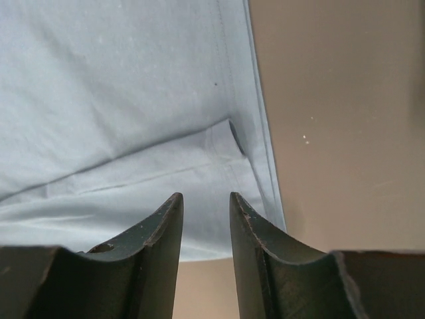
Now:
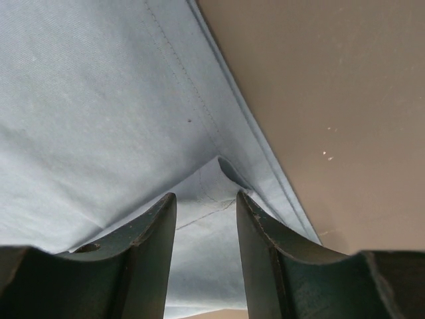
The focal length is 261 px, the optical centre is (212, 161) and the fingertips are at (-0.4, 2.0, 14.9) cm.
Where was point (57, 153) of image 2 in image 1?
[103, 82]
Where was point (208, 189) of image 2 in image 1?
[215, 142]
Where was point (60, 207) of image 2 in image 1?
[83, 131]
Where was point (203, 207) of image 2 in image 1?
[205, 156]
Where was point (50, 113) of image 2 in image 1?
[112, 49]
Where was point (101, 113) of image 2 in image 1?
[152, 60]
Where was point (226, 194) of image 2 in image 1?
[227, 151]
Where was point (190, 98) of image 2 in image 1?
[223, 67]
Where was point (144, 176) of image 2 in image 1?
[165, 121]
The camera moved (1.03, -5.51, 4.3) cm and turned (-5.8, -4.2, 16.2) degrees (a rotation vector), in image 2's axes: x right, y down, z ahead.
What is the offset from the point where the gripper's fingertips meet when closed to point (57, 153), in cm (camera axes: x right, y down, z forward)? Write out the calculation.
Match in image 1: (103, 82)
Lens distortion: small
With the camera's turn undone = (103, 82) rotated by (5.8, 4.2, -16.2) degrees = (101, 87)
Parallax in y = 87 - 153 = -66 px
Pixels from centre = 87 - 161 = -74 px
Depth = (focal length * move down - pixels from centre * move ahead) / parallax = (261 * (-5.51) - (-74) * 4.3) / (-66) = (-1438.11 - (-318.2)) / (-66) = -1119.91 / (-66) = 17.0 cm
Right of the camera = (x - centre x) * depth / focal length = (57 - 212) * 17.0 / 261 = -10.1 cm
Down from the camera = (y - centre y) * depth / focal length = (153 - 161) * 17.0 / 261 = -0.5 cm
From the fingertips = (right, down, depth) - fingertips = (-10.1, -0.5, 17.0) - (-0.4, 2.0, 14.9) = (-9.7, -2.5, 2.1) cm
Between the fingers? no
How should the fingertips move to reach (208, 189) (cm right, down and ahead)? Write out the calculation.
Match in image 1: (215, 142)
Lens distortion: small
With the camera's turn undone = (215, 142) rotated by (5.8, 4.2, -16.2) degrees = (225, 113)
Parallax in y = 113 - 189 = -76 px
Pixels from centre = 113 - 161 = -48 px
Depth = (focal length * move down - pixels from centre * move ahead) / parallax = (261 * (-5.51) - (-48) * 4.3) / (-76) = (-1438.11 - (-206.4)) / (-76) = -1231.71 / (-76) = 16.2 cm
Right of the camera = (x - centre x) * depth / focal length = (208 - 212) * 16.2 / 261 = -0.2 cm
Down from the camera = (y - centre y) * depth / focal length = (189 - 161) * 16.2 / 261 = 1.7 cm
From the fingertips = (right, down, depth) - fingertips = (-0.2, 1.7, 16.2) - (-0.4, 2.0, 14.9) = (0.2, -0.3, 1.3) cm
Between the fingers? maybe
